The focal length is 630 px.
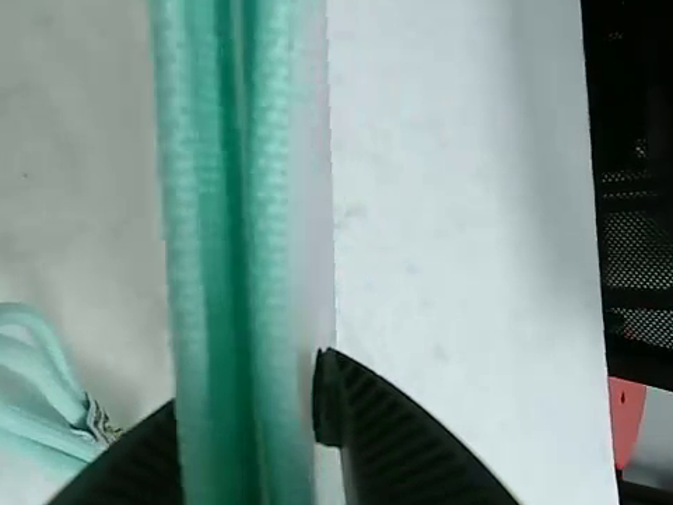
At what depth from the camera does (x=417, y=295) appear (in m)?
0.328

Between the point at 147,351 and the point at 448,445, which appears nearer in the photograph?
the point at 448,445

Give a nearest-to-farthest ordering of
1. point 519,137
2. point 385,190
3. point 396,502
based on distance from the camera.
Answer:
point 396,502 → point 385,190 → point 519,137

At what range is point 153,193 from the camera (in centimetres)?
20.8

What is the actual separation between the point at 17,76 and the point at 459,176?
0.798 feet

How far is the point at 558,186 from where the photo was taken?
1.513 ft

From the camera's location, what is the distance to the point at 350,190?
0.286 meters

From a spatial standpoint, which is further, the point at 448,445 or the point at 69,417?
the point at 69,417

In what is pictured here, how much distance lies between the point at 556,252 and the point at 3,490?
1.274 feet

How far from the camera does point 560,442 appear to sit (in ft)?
1.544

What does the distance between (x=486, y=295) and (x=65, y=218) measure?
10.46 inches

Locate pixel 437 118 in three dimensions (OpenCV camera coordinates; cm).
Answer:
(5.4, -7.2, 34.0)

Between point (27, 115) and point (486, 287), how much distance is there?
0.280 metres

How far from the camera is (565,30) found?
465 mm

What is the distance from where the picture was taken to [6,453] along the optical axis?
0.173 m

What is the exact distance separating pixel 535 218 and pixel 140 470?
1.255 ft

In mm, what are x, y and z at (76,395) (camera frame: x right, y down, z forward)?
(-75, 41, 181)

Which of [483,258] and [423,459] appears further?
[483,258]

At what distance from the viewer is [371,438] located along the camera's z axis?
104mm

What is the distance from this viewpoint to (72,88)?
0.612 ft

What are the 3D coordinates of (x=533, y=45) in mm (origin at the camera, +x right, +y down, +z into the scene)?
(131, -138, 427)

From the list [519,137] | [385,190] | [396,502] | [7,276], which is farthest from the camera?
[519,137]

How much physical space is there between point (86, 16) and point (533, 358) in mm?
354
